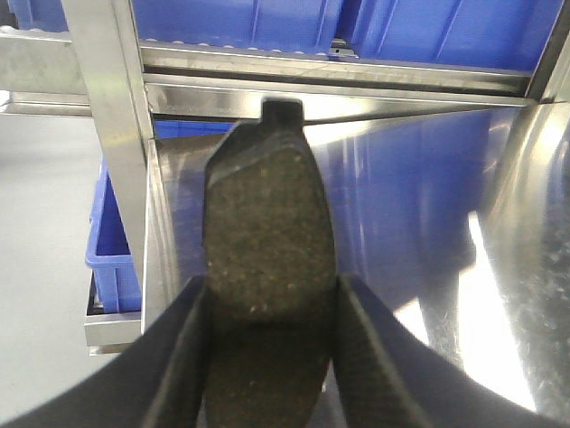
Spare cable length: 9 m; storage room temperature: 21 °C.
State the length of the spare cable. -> The spare cable is 9 m long.
Tell me the distance between the camera and the spot at pixel <114, 24>. Use inches. -> From the viewpoint of this photo, the spot at pixel <114, 24> is 17.8 inches away.
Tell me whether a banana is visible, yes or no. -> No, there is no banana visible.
Along the viewing direction, how far away is the point at <421, 204>, in inches? -> Judging by eye, the point at <421, 204> is 18.7 inches from the camera.
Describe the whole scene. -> A dark, elongated gripper part reaches up from the bottom of the view, with blurry dark pieces on either side of it. Behind it are reflective metal surfaces and rails, with blue plastic containers along the top and at the left. A plain, light grey area fills the lower left.
Between the spot at pixel <200, 308> and the spot at pixel <103, 114>, how much farther out is the latter, in inches? -> The difference in camera distance, the spot at pixel <103, 114> minus the spot at pixel <200, 308>, is 16.1 inches.
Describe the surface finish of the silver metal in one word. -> Shiny
